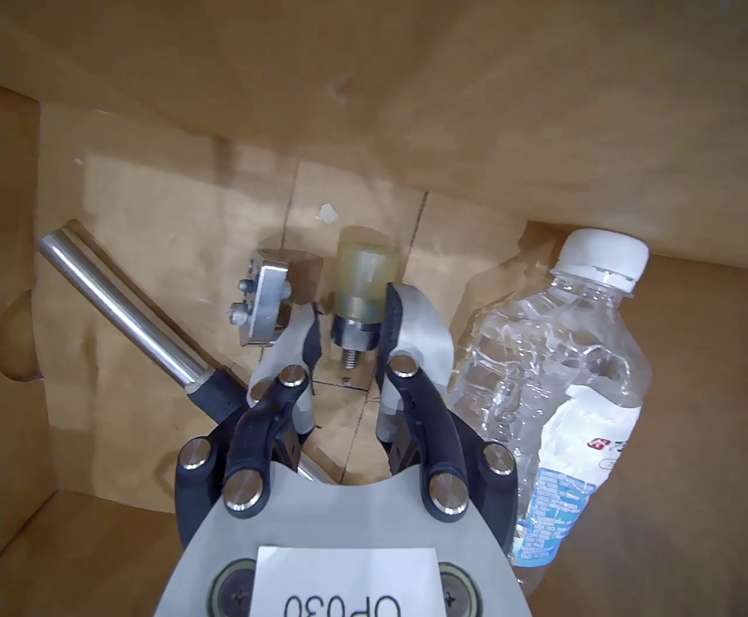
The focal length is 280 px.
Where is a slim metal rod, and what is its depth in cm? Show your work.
Pixel: (63, 249)
Endpoints: (48, 234), (199, 382)
Size in pixels = sqrt((199 - 48)^2 + (382 - 234)^2) = 211 px
Physical size: about 8.6 cm
Distance from the camera = focal length * physical size / size in pixels = 280 * 8.6 / 211 = 11.4 cm
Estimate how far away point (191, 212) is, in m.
0.124
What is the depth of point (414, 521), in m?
0.057
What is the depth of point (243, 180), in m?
0.122
